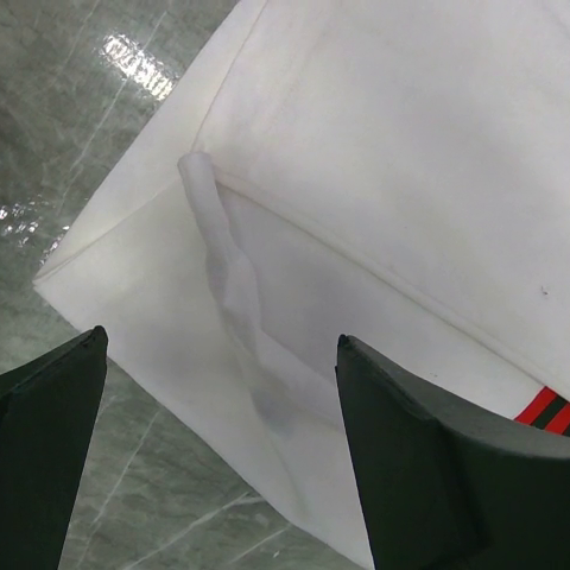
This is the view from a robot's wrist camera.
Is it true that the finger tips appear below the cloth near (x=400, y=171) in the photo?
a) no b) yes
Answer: b)
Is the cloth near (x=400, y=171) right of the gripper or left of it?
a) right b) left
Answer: a)
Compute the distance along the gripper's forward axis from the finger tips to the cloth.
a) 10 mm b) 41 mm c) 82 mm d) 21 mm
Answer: c)
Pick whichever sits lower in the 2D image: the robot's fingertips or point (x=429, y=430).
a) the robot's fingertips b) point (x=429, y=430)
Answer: b)
